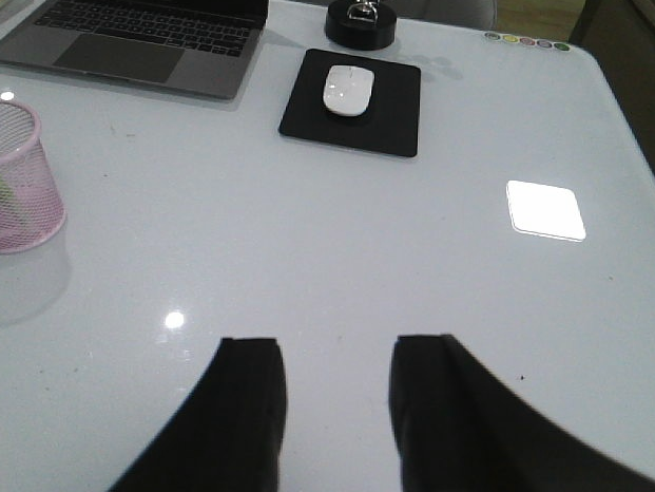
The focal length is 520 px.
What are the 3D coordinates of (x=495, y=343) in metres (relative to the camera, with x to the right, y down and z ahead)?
(0.142, 0.083, 0.446)

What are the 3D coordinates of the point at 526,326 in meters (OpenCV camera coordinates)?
(0.175, 0.071, 0.461)

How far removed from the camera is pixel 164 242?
1.565ft

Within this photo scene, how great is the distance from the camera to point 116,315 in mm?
422

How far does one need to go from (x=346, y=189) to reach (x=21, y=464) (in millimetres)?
364

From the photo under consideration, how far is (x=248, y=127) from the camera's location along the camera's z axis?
1.983 feet

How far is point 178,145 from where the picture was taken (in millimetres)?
569

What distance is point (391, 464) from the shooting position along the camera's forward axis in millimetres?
370

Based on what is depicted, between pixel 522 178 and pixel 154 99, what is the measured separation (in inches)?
17.35

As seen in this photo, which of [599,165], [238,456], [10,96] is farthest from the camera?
[599,165]

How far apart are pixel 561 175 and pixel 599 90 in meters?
0.231

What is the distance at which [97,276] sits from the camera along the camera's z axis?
445 mm

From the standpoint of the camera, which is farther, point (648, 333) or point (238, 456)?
point (648, 333)

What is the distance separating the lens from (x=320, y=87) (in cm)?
67.3

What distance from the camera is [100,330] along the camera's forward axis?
1.351ft

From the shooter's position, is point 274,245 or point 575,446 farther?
point 274,245

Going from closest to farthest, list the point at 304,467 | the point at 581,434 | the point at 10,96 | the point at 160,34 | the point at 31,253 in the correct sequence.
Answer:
the point at 304,467
the point at 581,434
the point at 31,253
the point at 10,96
the point at 160,34

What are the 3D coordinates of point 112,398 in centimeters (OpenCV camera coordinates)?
(-15.5, 10.9, 37.8)

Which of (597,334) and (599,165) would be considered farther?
(599,165)

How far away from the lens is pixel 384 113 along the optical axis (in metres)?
0.649

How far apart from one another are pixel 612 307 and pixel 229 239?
1.184 feet

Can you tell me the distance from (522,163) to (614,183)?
10.6cm

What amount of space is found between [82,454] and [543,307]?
1.277 ft
